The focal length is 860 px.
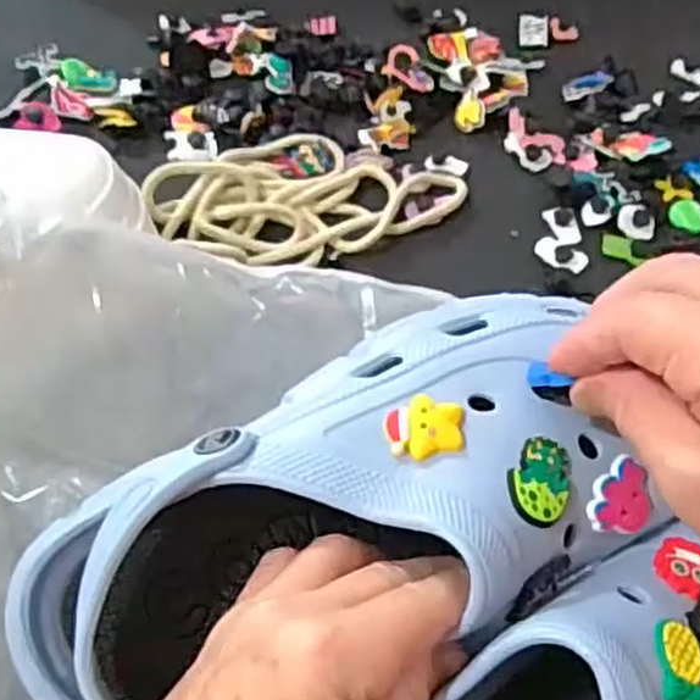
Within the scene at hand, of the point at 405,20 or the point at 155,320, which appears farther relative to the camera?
the point at 405,20

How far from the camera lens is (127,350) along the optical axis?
41.7 cm

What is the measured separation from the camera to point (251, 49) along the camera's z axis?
61.9 cm

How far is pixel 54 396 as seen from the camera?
1.323 ft

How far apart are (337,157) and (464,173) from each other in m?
0.080

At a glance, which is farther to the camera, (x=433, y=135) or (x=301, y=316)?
(x=433, y=135)

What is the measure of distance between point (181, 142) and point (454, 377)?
335 millimetres

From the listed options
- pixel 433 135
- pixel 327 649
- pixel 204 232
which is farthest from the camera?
pixel 433 135

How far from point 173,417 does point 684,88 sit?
438 millimetres

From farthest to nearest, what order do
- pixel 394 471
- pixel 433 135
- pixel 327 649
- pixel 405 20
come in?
pixel 405 20 → pixel 433 135 → pixel 394 471 → pixel 327 649

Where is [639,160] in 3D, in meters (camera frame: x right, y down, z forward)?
(0.186, -0.118, 0.562)

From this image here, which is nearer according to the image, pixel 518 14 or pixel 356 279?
pixel 356 279

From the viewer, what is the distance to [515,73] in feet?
2.061

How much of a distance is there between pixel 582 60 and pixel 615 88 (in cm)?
4.0

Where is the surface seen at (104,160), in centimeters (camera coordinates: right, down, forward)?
(-11.4, -8.6, 43.3)

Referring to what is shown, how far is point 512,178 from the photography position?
1.827ft

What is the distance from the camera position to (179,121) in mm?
583

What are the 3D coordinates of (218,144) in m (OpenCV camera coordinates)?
(-0.079, -0.123, 0.567)

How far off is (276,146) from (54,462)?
25.6cm

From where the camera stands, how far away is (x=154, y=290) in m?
0.418

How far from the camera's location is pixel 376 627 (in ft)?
0.736

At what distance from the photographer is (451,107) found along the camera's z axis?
60.1 centimetres

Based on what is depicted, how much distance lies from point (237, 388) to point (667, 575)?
0.226 metres
